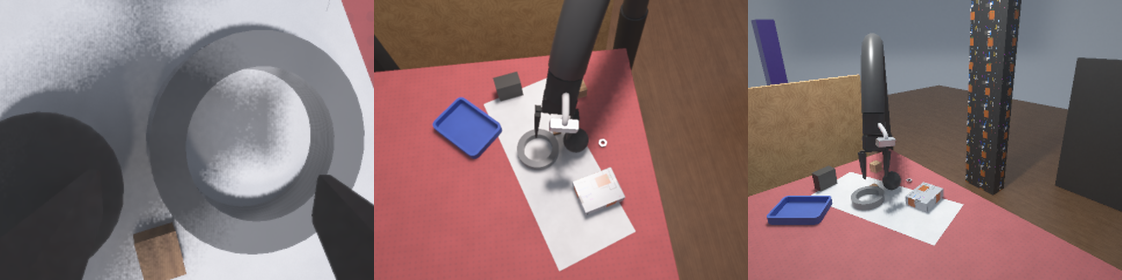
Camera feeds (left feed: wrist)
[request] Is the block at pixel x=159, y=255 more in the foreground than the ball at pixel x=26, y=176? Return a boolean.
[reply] false
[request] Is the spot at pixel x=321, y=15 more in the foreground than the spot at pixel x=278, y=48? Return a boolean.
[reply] false
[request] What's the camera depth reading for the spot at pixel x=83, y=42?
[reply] 7.1 in
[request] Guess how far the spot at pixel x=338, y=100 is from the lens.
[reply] 7.1 in
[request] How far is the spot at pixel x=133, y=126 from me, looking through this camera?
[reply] 7.5 in
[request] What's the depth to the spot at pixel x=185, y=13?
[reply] 7.3 in
